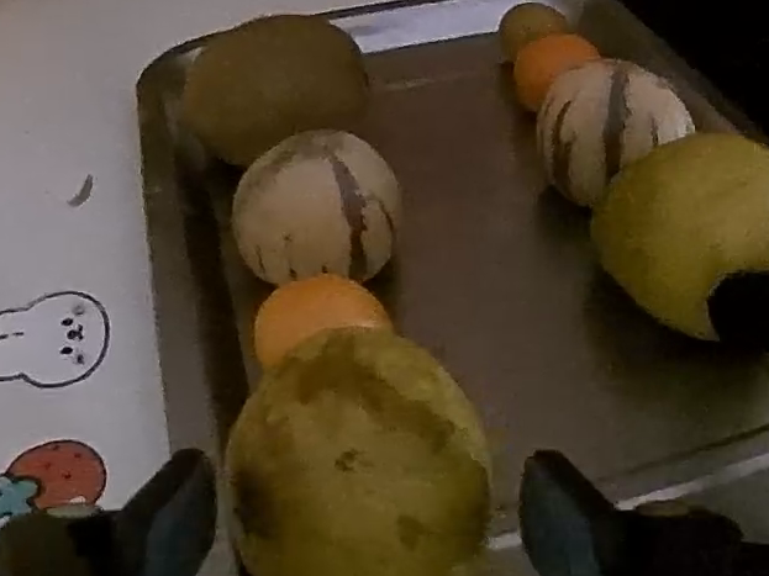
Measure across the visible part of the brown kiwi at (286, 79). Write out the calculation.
True size ≈ 6.4 cm
Edges: (180, 119), (361, 52)
Size in the image = √((361 - 180)² + (119 - 52)²) = 193 px
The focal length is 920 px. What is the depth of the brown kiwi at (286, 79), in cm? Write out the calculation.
Distance from the camera = focal length × true size / size in the image = 920 × 6.4 / 193 = 30.5 cm
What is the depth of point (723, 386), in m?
0.23
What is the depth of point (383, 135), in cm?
33.1
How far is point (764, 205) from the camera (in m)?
0.20
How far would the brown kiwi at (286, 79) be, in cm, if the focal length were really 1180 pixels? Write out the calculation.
Distance from the camera = focal length × true size / size in the image = 1180 × 6.4 / 193 = 39.1 cm
